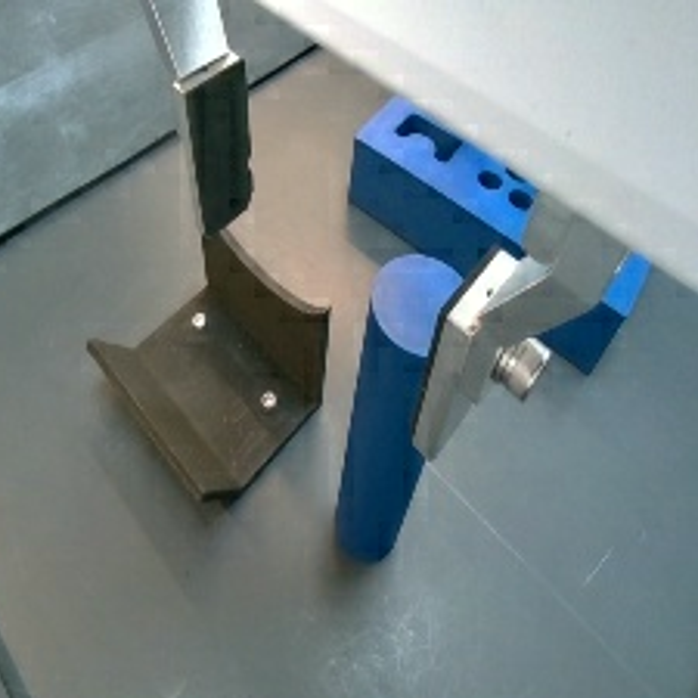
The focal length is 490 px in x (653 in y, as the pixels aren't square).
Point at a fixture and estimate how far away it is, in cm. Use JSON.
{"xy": [218, 380], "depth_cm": 34.5}
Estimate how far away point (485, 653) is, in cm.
27.5
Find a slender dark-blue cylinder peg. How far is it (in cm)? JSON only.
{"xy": [376, 420], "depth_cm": 20.9}
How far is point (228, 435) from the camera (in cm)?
32.5
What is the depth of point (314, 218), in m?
0.43
